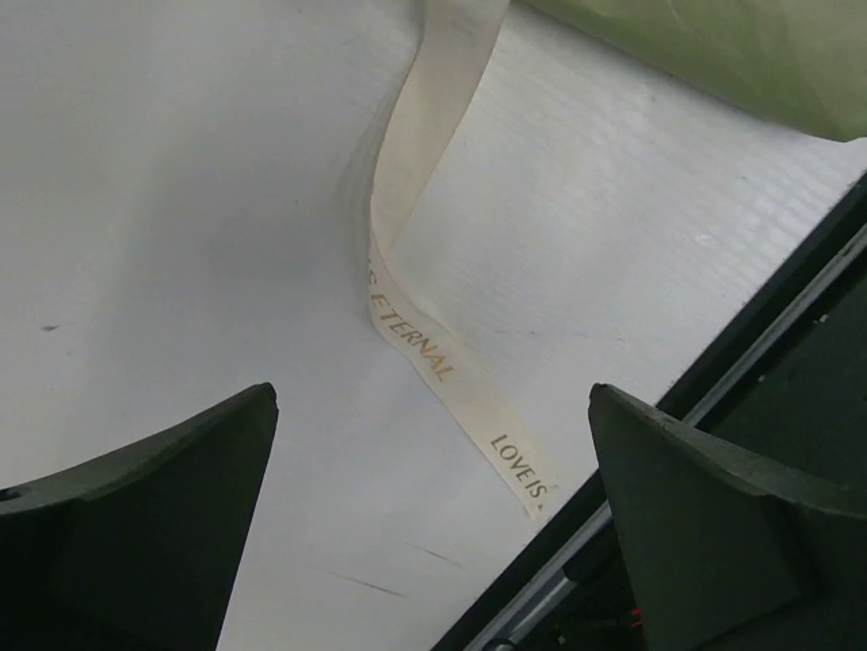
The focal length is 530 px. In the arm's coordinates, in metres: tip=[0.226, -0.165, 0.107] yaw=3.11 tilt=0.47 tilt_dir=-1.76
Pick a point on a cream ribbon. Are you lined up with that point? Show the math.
Cream ribbon: at (462, 27)
Spot straight below the gripper: (416, 287)
Gap right in the picture ≈ 0.016 m
Gap up in the picture ≈ 0.098 m
Picture right, in the arm's axes = (cos(yaw), sin(yaw)) = (cos(3.11), sin(3.11)) = (-1.000, 0.032)
Picture up, in the arm's axes = (-sin(yaw), cos(yaw)) = (-0.032, -1.000)
Move = gap right × picture right + gap up × picture up = 0.016 × (-1.000, 0.032) + 0.098 × (-0.032, -1.000) = (-0.019, -0.097) m
Target = tip + move = (0.226, -0.165) + (-0.019, -0.097) = (0.207, -0.262) m
Distance to move = √((-0.019)² + (-0.097)²) = 0.099 m
Lined up (within 0.02 m)? 0.099 ≥ 0.02, so no
